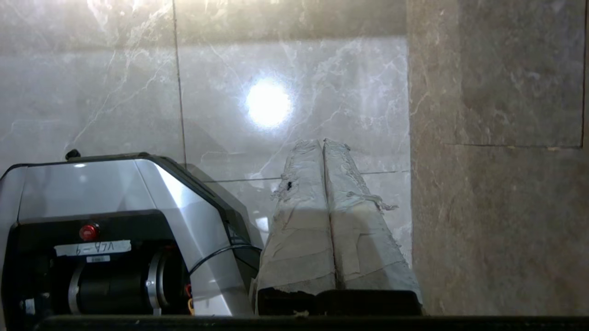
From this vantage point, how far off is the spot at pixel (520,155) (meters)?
I'd say 0.389 meters.
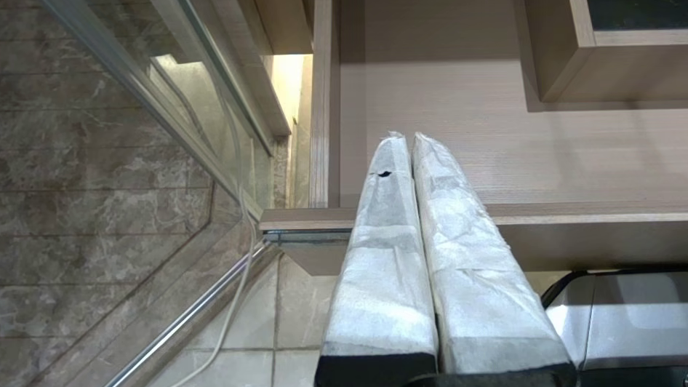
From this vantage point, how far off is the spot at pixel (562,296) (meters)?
I'd say 0.473 meters.
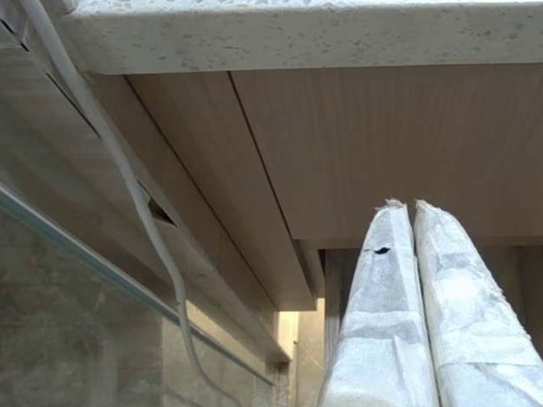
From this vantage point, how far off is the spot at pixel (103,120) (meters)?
I'd say 0.283 meters.
